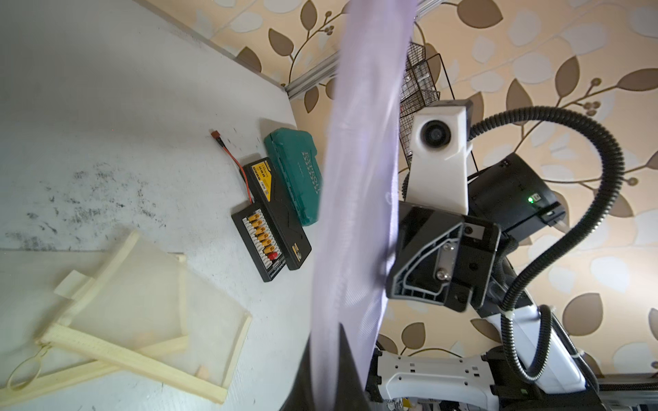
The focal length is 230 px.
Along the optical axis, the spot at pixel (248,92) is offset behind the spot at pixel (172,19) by 13.5 centimetres.
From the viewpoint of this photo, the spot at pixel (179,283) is 31.9 centimetres away.
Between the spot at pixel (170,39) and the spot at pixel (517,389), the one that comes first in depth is the spot at pixel (517,389).
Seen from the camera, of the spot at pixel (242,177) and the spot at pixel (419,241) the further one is the spot at pixel (242,177).
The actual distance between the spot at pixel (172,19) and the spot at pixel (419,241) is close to 59.1 centimetres.
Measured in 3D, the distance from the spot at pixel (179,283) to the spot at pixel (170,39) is 41.1 centimetres.
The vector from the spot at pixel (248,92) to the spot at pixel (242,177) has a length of 23.7 centimetres.
